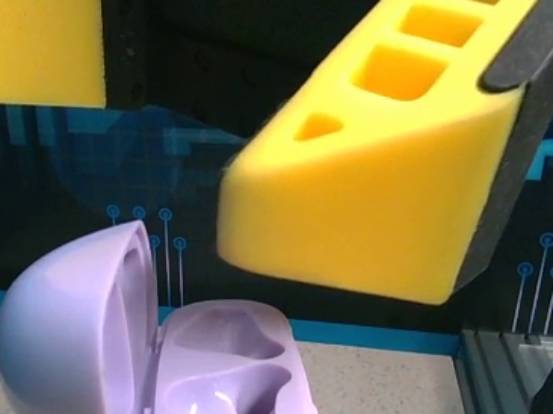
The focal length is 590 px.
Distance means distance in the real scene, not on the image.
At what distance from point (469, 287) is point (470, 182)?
2.276 feet

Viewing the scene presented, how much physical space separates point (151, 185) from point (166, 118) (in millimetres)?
90

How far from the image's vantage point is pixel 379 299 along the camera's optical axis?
0.753 metres

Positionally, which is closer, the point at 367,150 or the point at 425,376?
the point at 367,150

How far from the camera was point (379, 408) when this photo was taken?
1.954 ft

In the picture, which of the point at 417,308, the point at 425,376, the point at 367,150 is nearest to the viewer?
the point at 367,150

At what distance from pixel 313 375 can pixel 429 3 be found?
0.598 metres

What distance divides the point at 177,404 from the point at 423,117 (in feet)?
0.147

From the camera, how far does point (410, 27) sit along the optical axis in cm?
8.9

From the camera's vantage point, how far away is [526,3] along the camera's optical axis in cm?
8.6

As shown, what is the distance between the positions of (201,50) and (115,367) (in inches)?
4.63

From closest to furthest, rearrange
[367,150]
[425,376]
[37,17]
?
[367,150]
[37,17]
[425,376]

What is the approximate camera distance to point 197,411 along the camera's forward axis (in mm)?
65

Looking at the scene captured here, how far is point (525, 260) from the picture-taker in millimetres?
710

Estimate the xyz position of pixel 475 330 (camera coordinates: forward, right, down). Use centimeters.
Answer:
(74.5, 24.6, 15.4)

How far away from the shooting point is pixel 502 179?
0.084 metres

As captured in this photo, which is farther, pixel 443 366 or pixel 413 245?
pixel 443 366

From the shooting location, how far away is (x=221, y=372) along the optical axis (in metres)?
0.069

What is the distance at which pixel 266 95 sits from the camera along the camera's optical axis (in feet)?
0.517

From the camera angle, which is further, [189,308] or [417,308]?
[417,308]

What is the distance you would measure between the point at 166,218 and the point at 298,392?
0.711m

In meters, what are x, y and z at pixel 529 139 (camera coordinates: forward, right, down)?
(0.088, 0.036, -0.009)

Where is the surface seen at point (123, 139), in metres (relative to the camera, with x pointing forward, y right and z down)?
(0.738, -0.195, -0.085)
